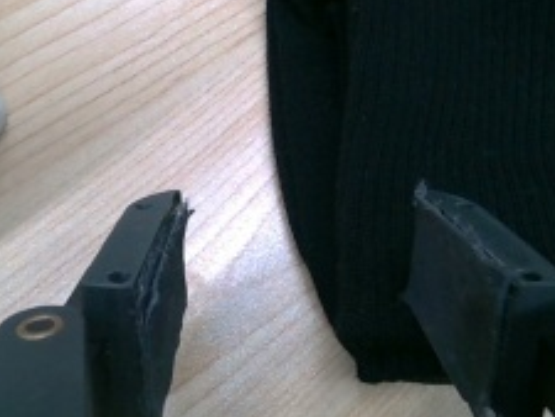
<question>Tell me which of the surface at column 122, row 280 and the surface at column 60, row 1 is more distant from the lens.</question>
<answer>The surface at column 60, row 1.</answer>
<question>The surface at column 247, row 398 is how far from the camera? A rough figure will do.</question>
<answer>Around 5 in.</answer>
<question>For this image, determine the depth of the surface at column 383, row 186. A rough figure will do.</question>
<answer>Around 5 in.</answer>
<question>Please give distance of the surface at column 122, row 280 from the surface at column 383, row 186. A rough figure will do.</question>
<answer>Around 3 in.</answer>
<question>Compared with the surface at column 297, row 60, is the surface at column 3, row 297 closer to the camera? (Y/N)</question>
<answer>Y.</answer>
<question>depth from camera for the surface at column 398, row 322
A rough figure will do.</question>
<answer>Around 5 in.</answer>
